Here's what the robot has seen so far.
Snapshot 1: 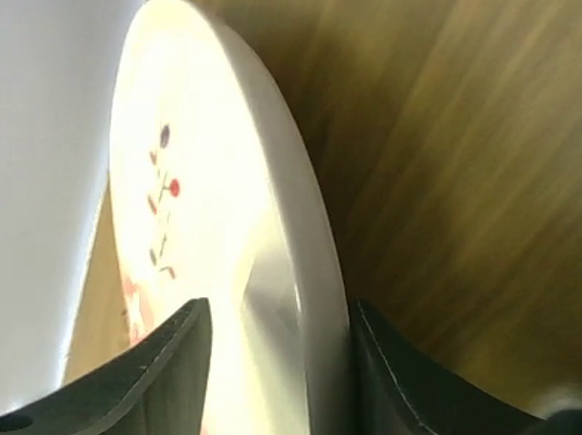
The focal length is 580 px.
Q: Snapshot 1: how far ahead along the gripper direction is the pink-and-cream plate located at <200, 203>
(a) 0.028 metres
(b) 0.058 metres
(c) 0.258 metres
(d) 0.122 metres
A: b
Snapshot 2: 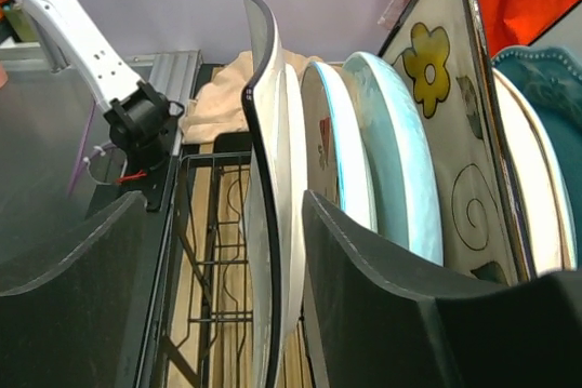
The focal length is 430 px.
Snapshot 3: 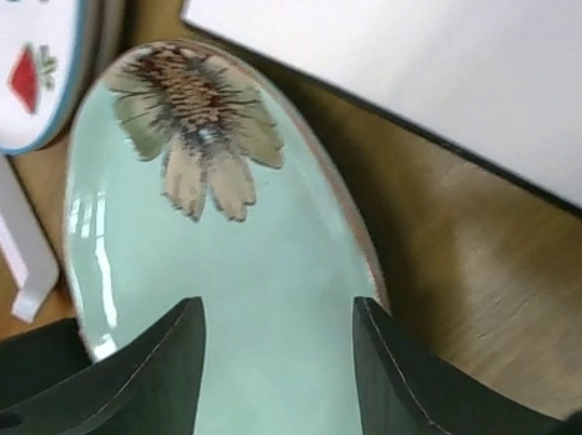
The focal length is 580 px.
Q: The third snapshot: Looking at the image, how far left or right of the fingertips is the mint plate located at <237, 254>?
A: left 0.018 metres
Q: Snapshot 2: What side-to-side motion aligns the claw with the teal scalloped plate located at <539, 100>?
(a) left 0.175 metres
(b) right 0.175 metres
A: b
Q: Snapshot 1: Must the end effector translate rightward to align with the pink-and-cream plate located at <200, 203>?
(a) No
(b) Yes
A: a
